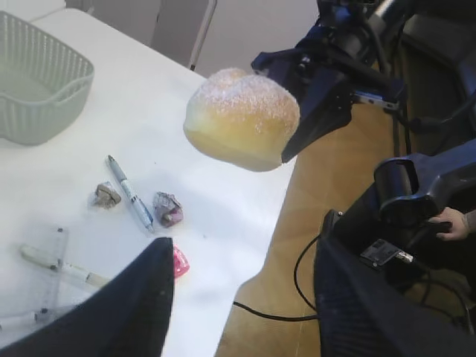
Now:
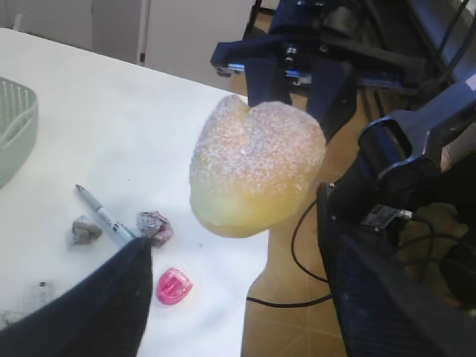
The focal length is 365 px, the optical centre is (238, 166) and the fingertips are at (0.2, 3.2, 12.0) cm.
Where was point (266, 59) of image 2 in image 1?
[284, 61]
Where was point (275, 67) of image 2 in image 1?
[289, 68]
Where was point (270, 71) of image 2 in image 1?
[285, 70]
